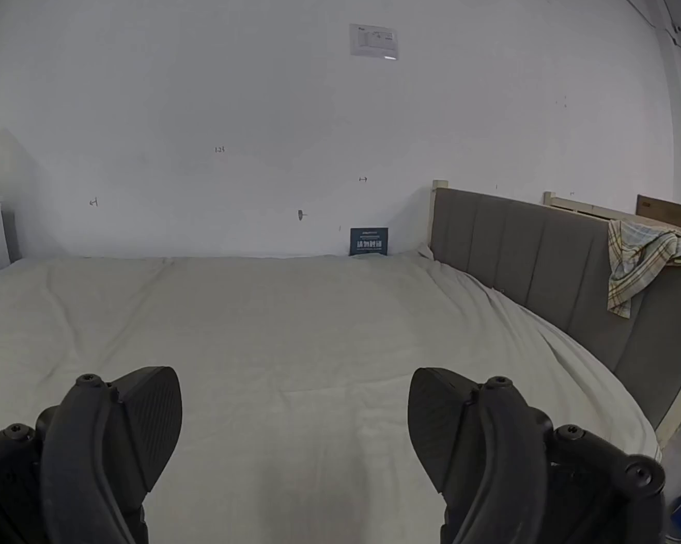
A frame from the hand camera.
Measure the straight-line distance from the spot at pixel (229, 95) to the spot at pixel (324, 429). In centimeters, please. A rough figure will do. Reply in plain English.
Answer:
The direct distance between the spot at pixel (229, 95) and the spot at pixel (324, 429) works out to 120 centimeters.
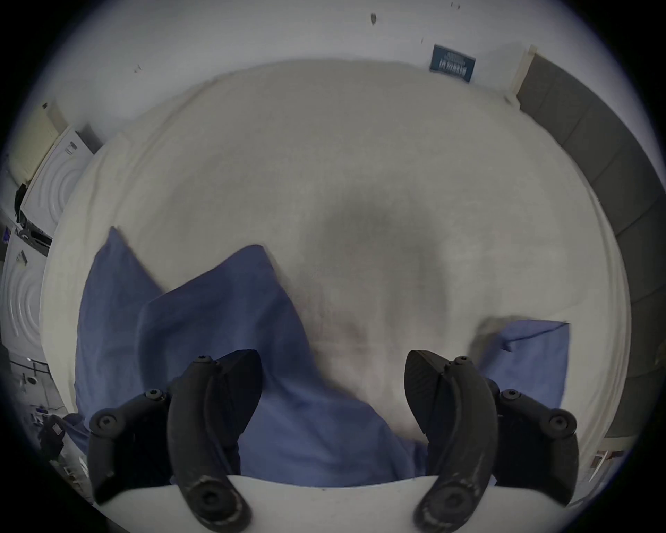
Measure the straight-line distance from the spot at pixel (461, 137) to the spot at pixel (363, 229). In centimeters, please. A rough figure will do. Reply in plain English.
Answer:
The direct distance between the spot at pixel (461, 137) and the spot at pixel (363, 229) works out to 23 centimeters.
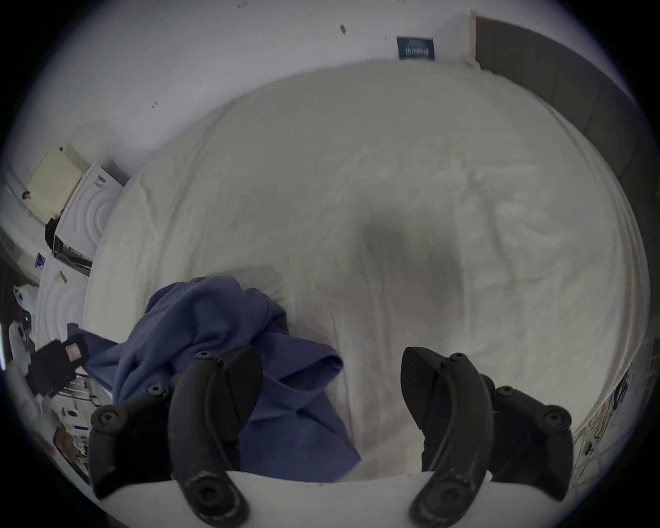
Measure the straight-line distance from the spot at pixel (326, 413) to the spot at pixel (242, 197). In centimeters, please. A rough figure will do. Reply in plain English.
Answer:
The direct distance between the spot at pixel (326, 413) and the spot at pixel (242, 197) works out to 28 centimeters.
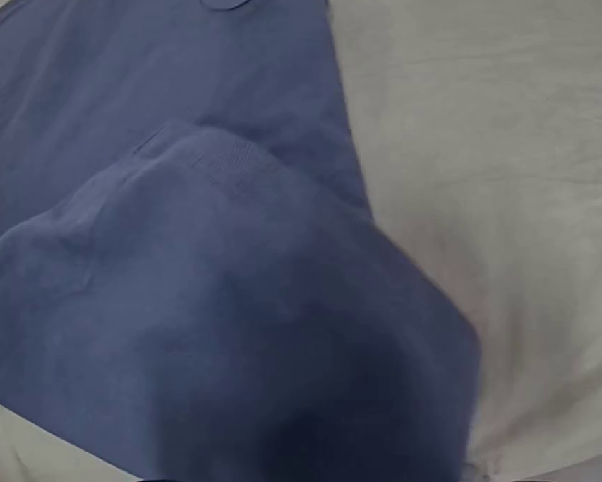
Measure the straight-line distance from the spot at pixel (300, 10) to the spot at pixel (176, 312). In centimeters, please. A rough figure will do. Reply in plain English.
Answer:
The direct distance between the spot at pixel (300, 10) and the spot at pixel (176, 312) works out to 17 centimeters.
